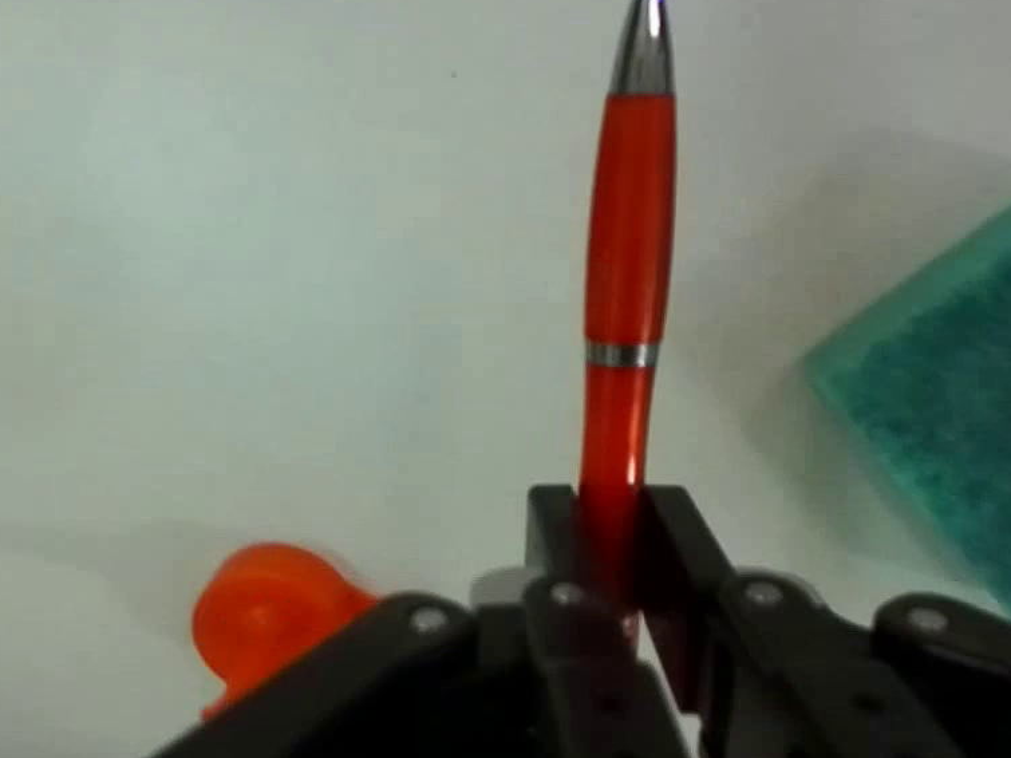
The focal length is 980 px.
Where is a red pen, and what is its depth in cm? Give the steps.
Position in the image: (630, 226)
Endpoints: (585, 292), (667, 297)
Size in the image = √((667 - 585)² + (297 - 292)²) = 82 px
Actual size ≈ 1.2 cm
Depth = focal length × actual size / size in the image = 980 × 1.2 / 82 = 14.3 cm
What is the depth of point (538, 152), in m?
0.212
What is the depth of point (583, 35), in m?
0.201
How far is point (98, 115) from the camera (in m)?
0.224
